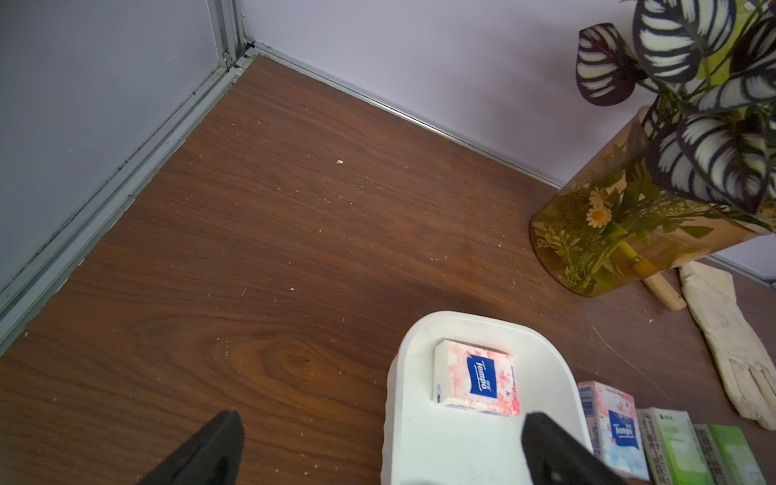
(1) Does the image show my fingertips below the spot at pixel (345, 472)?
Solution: no
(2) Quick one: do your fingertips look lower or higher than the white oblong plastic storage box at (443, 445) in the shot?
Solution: higher
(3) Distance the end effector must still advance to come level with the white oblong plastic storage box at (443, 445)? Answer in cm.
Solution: 8.5
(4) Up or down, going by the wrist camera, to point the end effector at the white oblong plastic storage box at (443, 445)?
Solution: down
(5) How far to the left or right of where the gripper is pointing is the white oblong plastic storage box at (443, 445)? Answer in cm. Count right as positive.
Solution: 4.8
